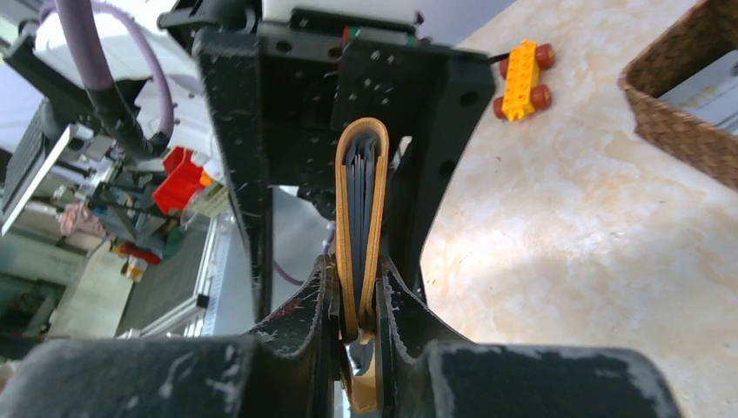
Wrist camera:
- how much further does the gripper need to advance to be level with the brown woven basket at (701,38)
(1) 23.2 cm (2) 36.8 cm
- (1)
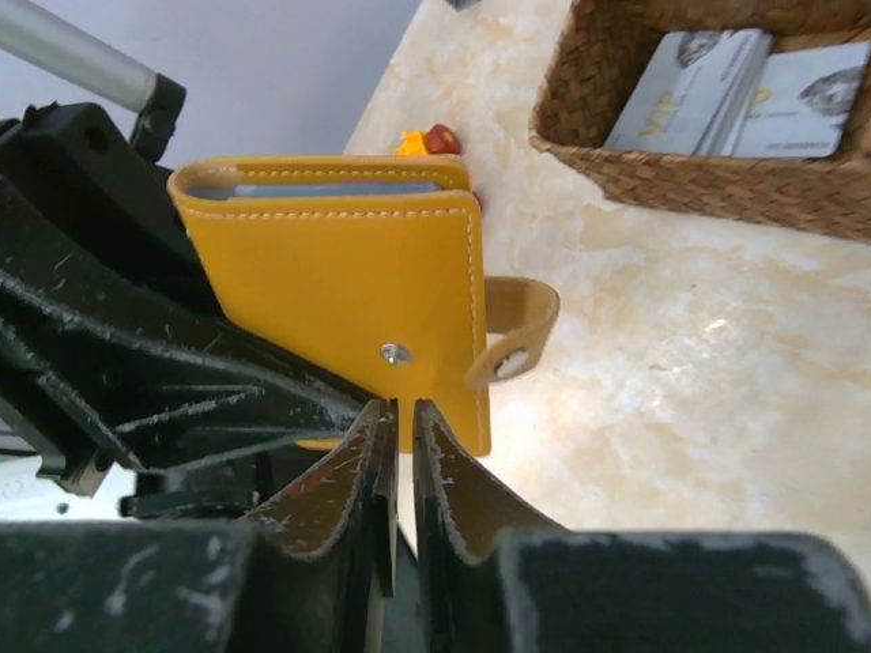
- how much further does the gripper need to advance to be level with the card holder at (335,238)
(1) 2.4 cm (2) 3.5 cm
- (1)
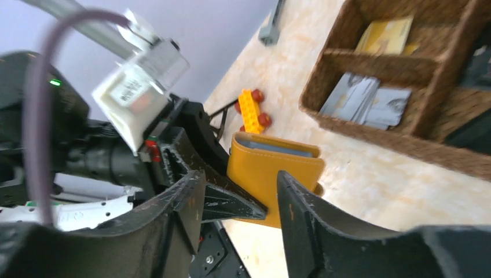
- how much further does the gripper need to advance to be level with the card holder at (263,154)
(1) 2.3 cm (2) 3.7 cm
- (2)
